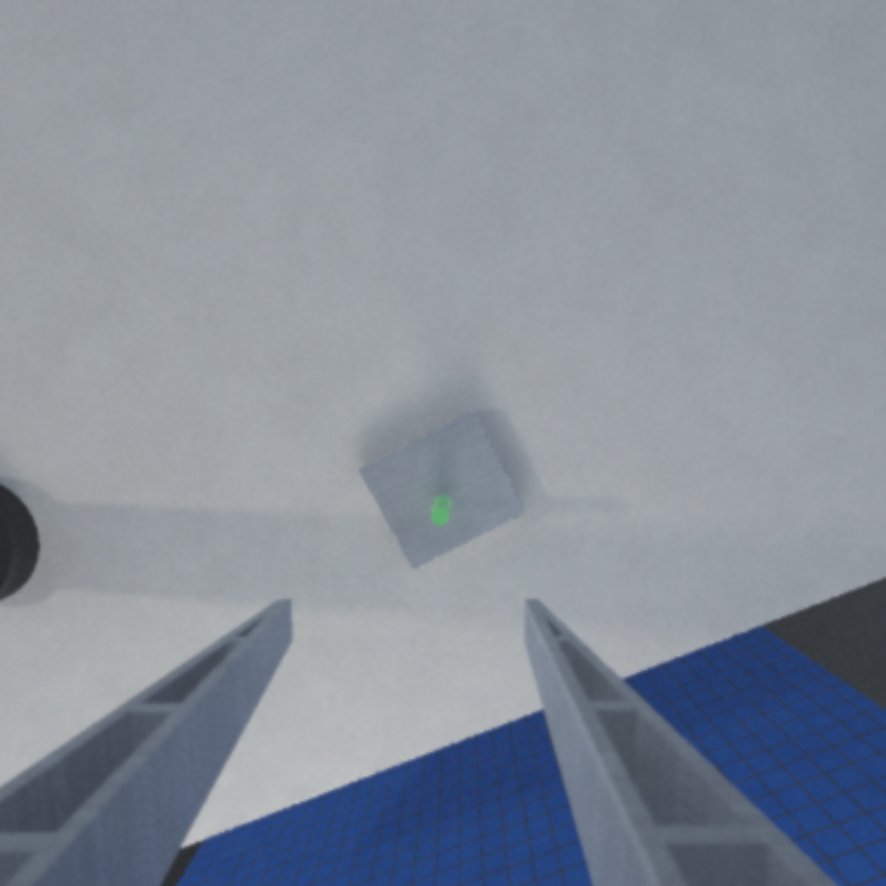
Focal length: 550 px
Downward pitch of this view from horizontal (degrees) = 87
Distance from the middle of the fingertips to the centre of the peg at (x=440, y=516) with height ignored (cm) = 0.5
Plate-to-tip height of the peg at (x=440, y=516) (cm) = 5.4
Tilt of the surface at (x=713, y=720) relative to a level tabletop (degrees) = 90
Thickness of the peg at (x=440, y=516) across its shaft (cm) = 1.0
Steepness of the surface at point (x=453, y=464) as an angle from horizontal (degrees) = 0
